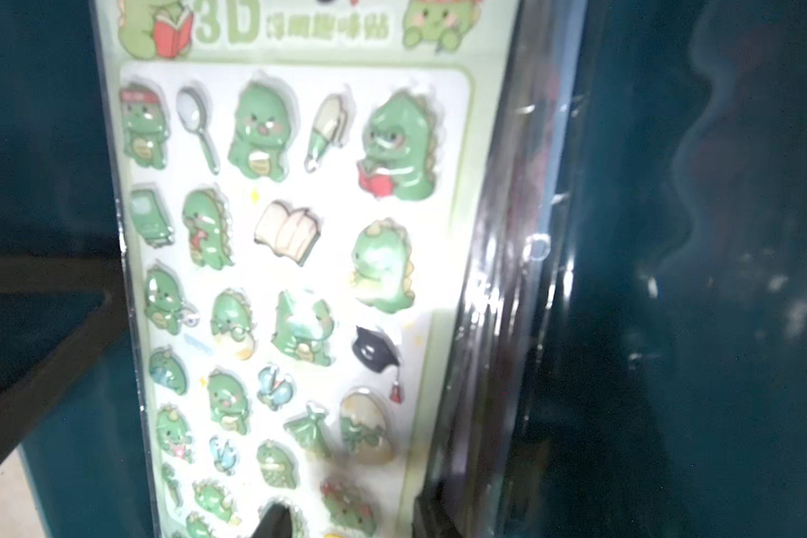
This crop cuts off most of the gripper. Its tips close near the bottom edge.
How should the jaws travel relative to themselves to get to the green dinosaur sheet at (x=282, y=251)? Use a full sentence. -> Your fingertips get to the green dinosaur sheet at (x=282, y=251) if you move the hand 20 mm to the left, 58 mm up and 34 mm forward.
